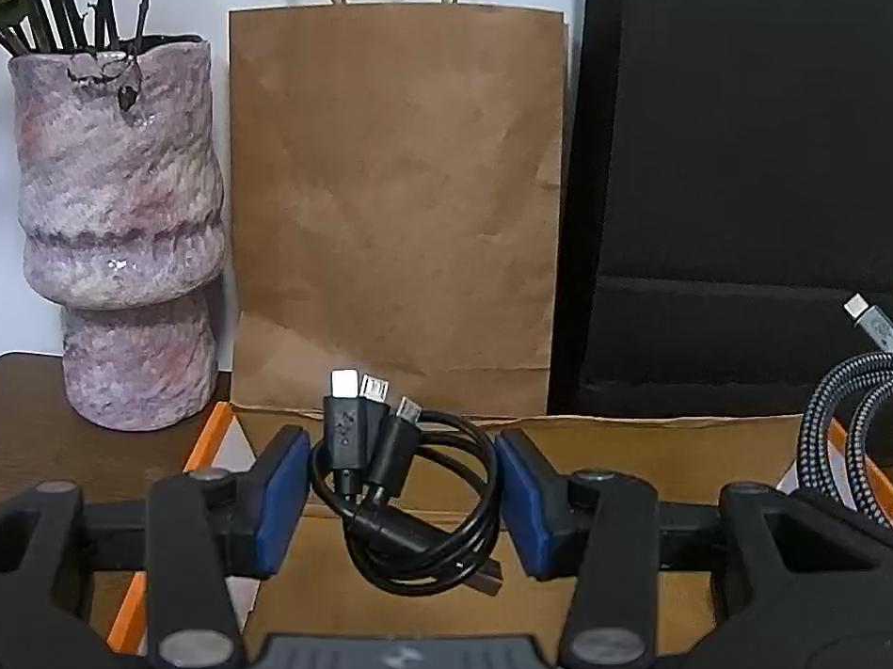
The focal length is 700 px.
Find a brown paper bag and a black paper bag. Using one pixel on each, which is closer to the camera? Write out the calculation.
Brown paper bag: pixel (395, 136), depth: about 40.5 cm
Black paper bag: pixel (782, 99), depth: about 33.5 cm
Compare the depths: 33.5 < 40.5
Closer: black paper bag
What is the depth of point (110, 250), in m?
0.373
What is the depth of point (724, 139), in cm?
34.6
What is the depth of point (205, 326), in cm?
45.8
